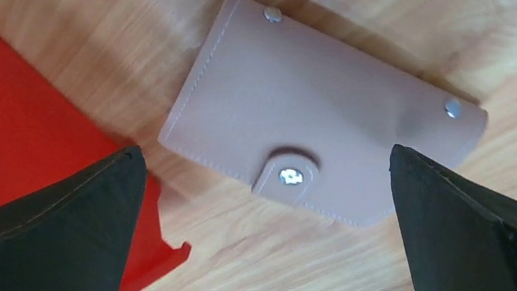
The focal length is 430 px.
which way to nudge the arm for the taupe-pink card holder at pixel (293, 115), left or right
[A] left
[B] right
B
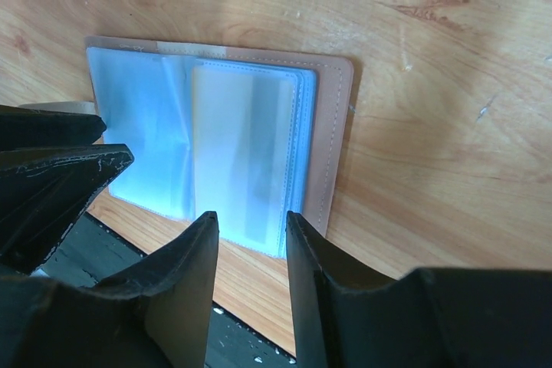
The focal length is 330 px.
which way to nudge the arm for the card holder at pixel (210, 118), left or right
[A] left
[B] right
A
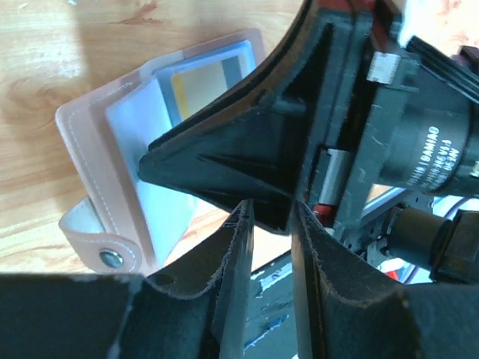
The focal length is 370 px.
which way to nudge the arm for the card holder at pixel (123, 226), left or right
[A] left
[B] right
A
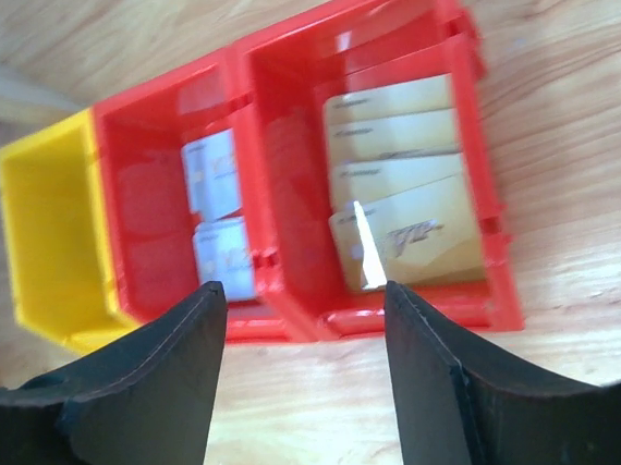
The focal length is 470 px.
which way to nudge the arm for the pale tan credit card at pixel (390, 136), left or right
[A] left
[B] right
B
